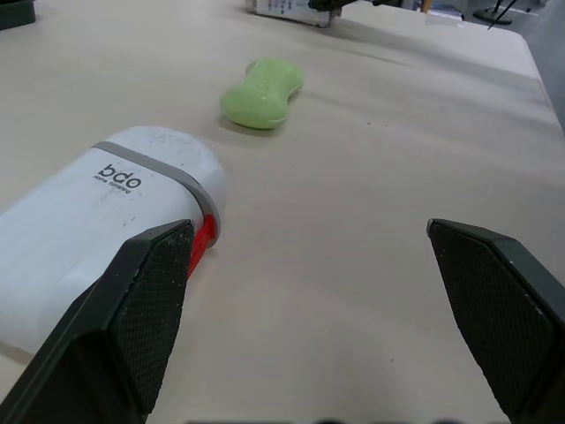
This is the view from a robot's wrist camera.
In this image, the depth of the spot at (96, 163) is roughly 14.8 cm.
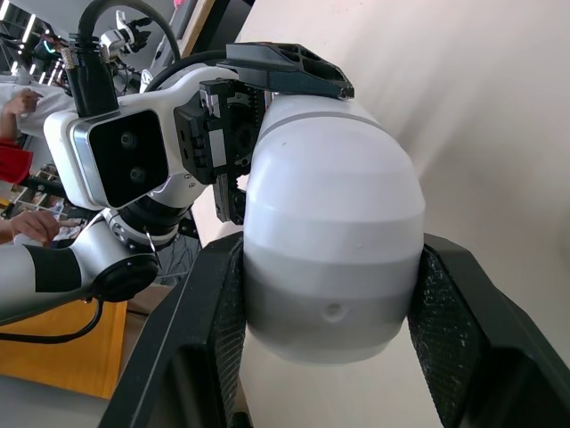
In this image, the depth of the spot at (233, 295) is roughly 7.6 cm.
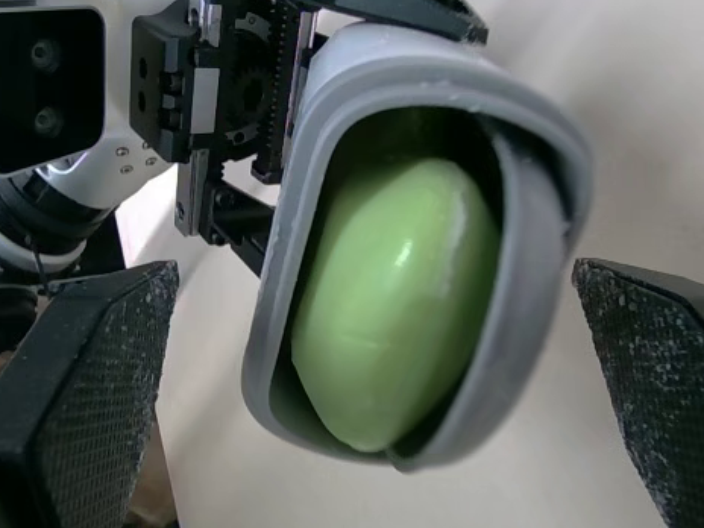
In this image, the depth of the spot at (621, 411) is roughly 9.0 cm.
